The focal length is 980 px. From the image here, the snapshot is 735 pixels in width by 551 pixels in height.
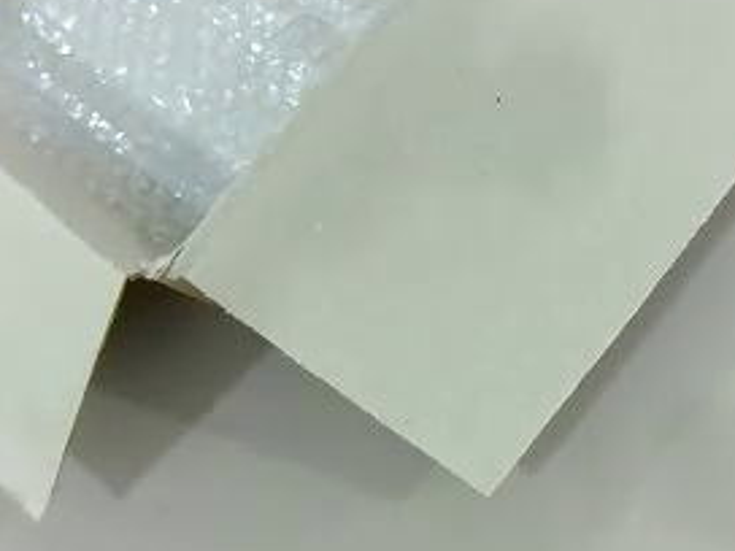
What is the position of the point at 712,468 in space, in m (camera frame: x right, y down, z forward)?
(0.128, 0.071, 0.344)

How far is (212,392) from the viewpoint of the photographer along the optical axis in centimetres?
37.7

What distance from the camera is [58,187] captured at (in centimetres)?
31.3

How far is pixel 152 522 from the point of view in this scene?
373mm

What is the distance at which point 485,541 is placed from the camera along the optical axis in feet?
1.157

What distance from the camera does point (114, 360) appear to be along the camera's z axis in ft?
1.263

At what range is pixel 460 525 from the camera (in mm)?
355

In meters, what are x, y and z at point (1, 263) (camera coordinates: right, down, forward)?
(-0.117, -0.006, 0.297)

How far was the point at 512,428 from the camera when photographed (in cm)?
32.3

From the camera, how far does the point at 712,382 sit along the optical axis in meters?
0.349

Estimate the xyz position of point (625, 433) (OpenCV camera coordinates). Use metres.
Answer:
(0.095, 0.058, 0.351)

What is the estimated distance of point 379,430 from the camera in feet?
1.197
